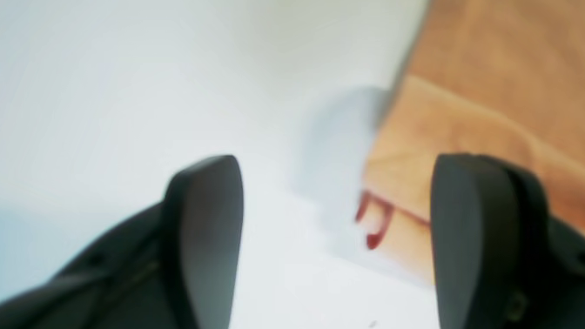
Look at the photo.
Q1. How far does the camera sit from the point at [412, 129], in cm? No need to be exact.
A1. 20 cm.

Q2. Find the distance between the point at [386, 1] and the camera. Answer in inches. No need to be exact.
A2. 9 in.

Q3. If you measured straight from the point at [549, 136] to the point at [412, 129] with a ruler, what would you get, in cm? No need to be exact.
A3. 6 cm.

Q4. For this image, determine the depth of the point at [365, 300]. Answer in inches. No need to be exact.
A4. 7 in.

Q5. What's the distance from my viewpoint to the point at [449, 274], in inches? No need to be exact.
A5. 4 in.

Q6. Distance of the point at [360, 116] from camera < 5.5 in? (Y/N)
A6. N.

